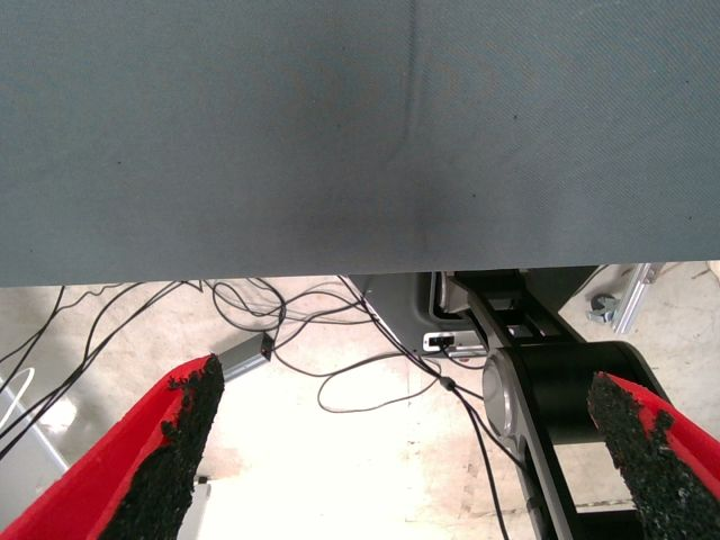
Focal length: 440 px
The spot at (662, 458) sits 0.075 m from the camera.
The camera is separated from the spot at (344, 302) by 1.329 m.
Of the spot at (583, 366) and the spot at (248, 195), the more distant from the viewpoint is the spot at (583, 366).
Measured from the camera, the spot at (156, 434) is 0.070 m away.
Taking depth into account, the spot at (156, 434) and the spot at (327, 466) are 1.899 m apart.
